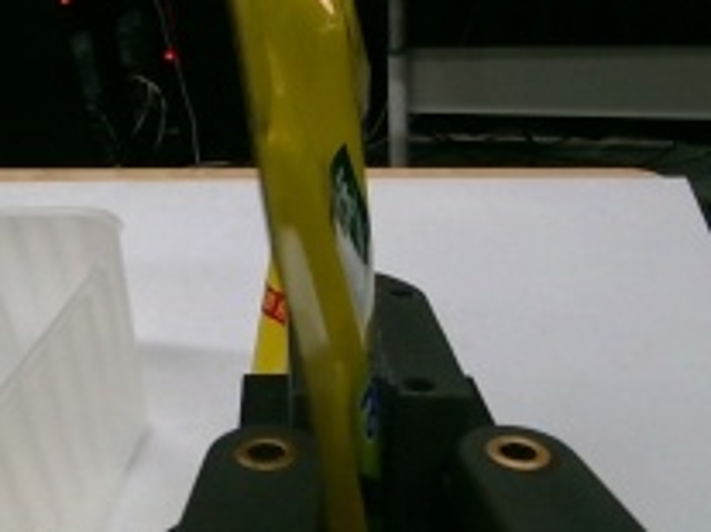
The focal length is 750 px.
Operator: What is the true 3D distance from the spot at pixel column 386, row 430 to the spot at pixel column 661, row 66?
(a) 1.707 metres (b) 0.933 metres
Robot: a
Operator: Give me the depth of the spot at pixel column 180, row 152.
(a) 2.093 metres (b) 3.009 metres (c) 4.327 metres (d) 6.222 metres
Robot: a
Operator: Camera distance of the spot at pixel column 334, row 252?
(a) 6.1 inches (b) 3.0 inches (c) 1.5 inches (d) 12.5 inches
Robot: b
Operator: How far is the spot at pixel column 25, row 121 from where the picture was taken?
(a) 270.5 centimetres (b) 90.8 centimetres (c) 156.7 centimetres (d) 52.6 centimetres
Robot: c
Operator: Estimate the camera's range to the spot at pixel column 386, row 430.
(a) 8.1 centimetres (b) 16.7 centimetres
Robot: a
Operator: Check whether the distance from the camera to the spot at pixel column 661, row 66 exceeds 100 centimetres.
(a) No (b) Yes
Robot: b
